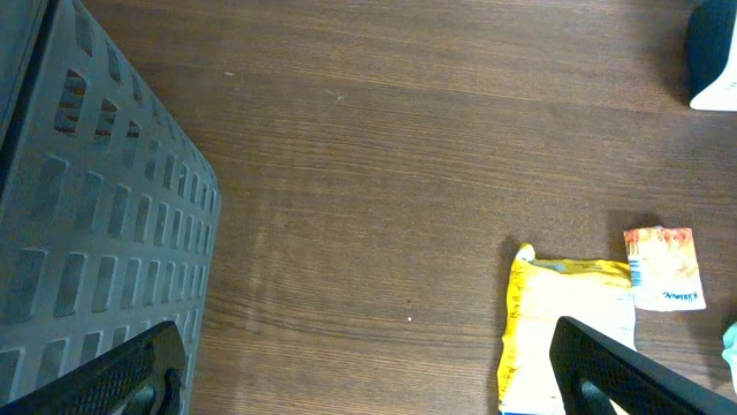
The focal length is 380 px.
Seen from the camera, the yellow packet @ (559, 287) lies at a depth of thirty-four centimetres.
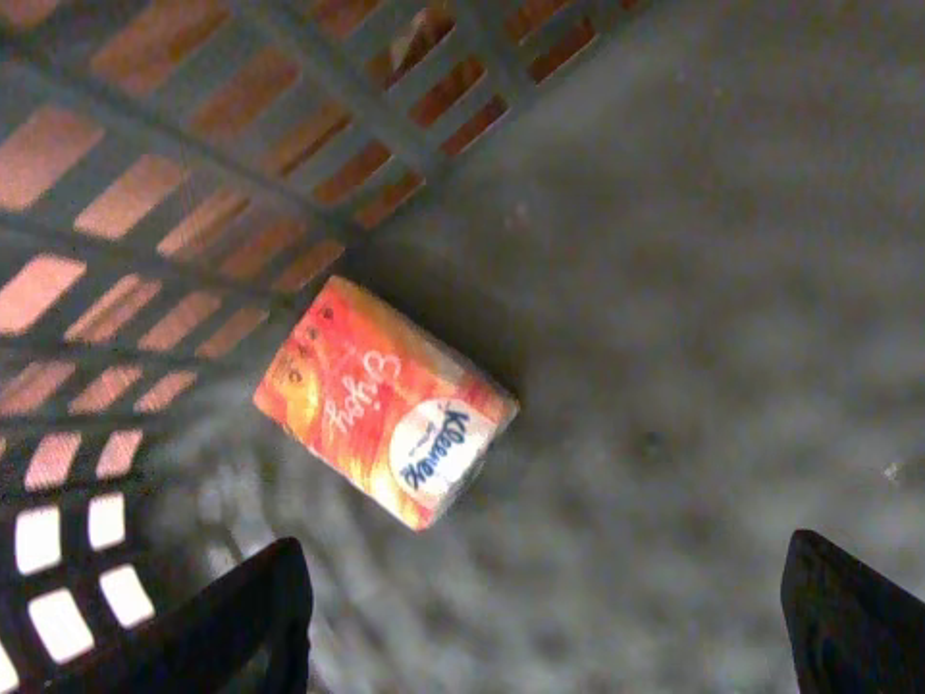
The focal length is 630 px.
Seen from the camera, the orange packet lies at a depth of twenty centimetres.
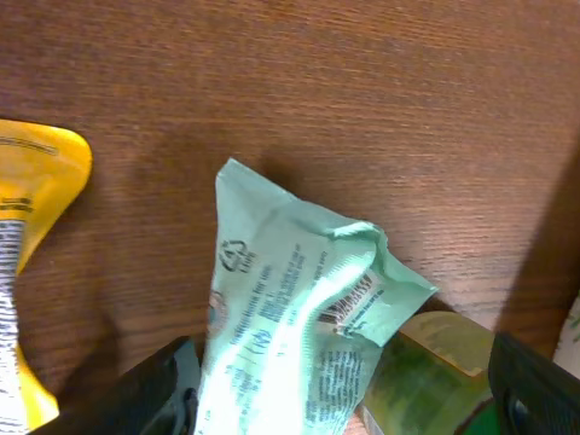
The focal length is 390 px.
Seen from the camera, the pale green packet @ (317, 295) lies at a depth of twelve centimetres.
